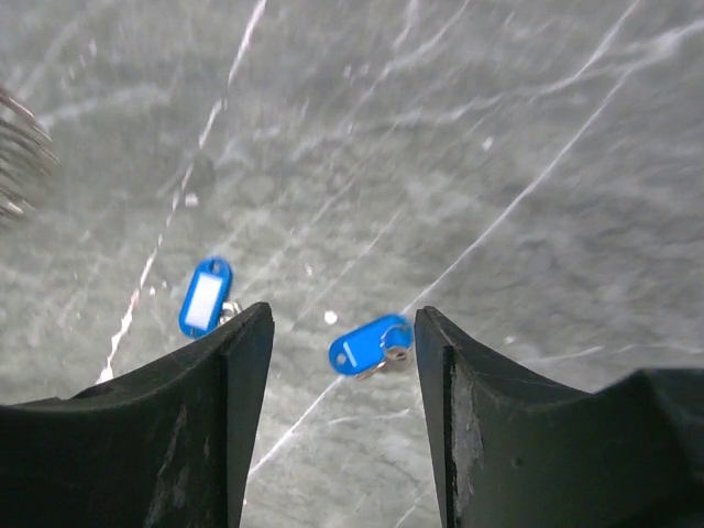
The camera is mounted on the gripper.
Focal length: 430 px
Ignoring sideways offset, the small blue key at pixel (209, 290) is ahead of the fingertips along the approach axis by 0.06 meters.
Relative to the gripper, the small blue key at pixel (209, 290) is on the left.
